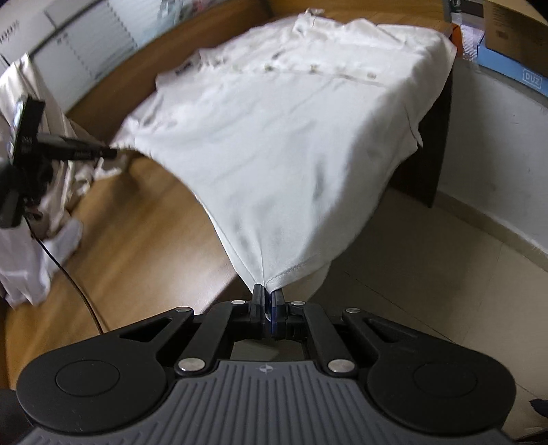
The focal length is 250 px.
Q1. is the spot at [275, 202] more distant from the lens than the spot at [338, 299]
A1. no

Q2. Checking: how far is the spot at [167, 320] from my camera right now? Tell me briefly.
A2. Estimated at 8 cm.

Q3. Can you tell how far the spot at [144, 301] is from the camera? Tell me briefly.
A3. Looks like 22 cm.

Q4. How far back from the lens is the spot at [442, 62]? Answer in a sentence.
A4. The camera is 29 cm from the spot at [442, 62].

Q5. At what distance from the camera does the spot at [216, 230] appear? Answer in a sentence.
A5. I'd say 22 cm.

